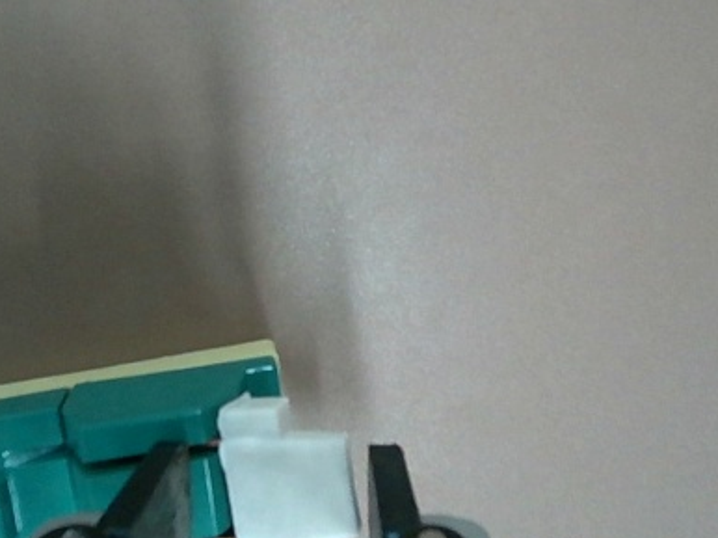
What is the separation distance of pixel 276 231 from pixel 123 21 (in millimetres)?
71

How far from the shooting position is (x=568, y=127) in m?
0.216

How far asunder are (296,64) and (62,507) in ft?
0.422

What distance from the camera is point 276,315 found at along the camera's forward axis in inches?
8.10

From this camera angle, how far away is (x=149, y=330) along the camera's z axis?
19.9 centimetres

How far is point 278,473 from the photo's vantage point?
0.509ft

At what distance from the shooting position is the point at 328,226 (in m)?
0.206

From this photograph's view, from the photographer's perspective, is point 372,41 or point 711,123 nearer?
point 372,41

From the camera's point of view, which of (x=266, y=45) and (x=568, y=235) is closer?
(x=266, y=45)

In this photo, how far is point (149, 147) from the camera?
19.3cm

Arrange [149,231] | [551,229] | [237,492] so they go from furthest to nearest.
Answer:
[551,229], [149,231], [237,492]

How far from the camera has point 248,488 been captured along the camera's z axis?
0.509 feet

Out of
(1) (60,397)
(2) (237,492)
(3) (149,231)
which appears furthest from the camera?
(3) (149,231)

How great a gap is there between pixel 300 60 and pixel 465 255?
7.4cm

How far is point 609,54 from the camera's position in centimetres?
21.6

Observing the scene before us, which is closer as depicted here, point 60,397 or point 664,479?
point 60,397

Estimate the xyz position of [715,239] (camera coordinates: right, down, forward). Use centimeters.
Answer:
(11.1, -1.0, 23.1)

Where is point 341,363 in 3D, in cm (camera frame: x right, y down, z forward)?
(-0.5, 2.7, 21.1)

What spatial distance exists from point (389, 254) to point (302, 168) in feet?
0.116

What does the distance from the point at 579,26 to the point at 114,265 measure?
15.1 cm

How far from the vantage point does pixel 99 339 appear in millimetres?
196

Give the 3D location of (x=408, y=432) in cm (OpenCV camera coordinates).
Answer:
(1.4, 4.9, 21.8)

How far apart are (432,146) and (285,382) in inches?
3.17
